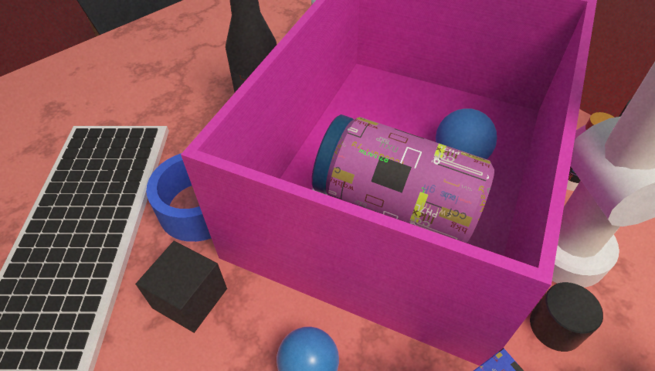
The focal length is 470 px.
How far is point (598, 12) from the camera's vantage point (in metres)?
2.225

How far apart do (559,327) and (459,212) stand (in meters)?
0.149

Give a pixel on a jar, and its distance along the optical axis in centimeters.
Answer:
(402, 176), 40.5 centimeters

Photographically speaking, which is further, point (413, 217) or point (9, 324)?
point (9, 324)

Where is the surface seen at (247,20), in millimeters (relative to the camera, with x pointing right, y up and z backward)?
(-87, 179, -509)

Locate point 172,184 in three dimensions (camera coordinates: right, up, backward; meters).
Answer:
(-0.188, 0.001, -0.569)

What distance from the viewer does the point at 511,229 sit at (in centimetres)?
52.8

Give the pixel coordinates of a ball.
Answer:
[307, 351]

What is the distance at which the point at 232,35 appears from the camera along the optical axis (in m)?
0.524

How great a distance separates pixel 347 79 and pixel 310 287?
14.24 inches

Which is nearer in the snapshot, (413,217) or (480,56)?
(413,217)

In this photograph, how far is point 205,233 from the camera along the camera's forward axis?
1.747 feet

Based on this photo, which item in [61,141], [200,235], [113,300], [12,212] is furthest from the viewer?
[61,141]

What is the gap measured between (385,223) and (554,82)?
1.274 feet

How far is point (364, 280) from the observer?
16.59 inches

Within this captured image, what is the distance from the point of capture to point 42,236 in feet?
1.728

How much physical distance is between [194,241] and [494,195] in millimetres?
364

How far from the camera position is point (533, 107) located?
0.671 metres

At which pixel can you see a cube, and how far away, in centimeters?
(183,285), 44.4 centimeters

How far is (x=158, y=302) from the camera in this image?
45.3 centimetres
